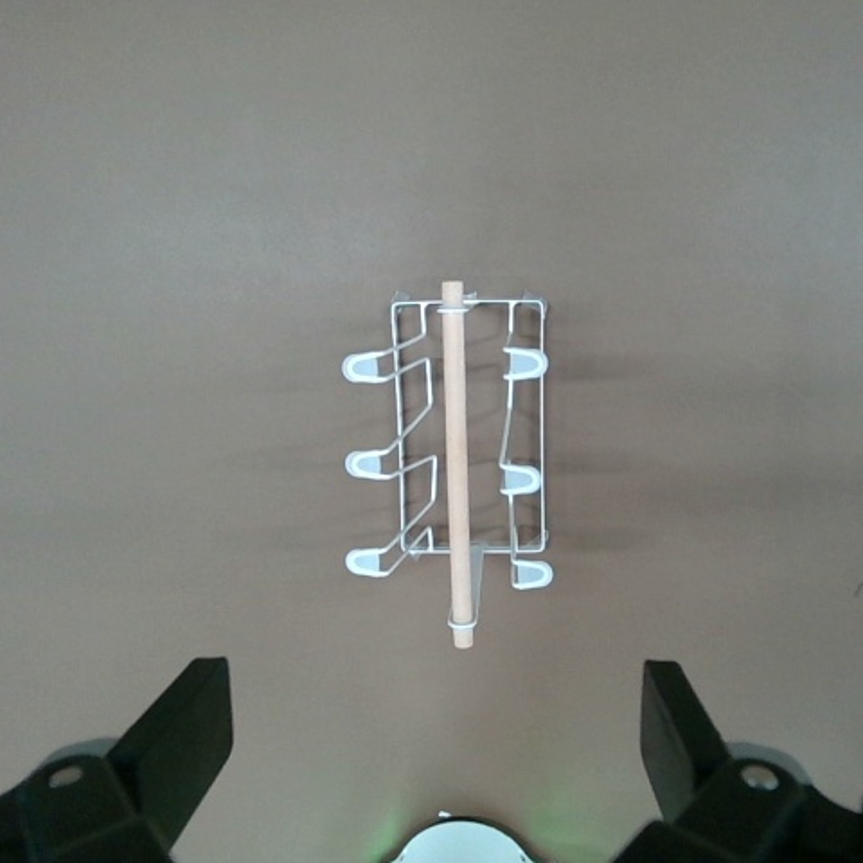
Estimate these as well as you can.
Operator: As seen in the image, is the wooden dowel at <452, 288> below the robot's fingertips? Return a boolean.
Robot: False
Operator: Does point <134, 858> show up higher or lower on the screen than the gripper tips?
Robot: Lower
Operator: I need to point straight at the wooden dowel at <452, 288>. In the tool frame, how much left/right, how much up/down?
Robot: 0.008 m to the left, 0.132 m up
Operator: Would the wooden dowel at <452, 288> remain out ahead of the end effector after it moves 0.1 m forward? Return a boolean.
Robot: True
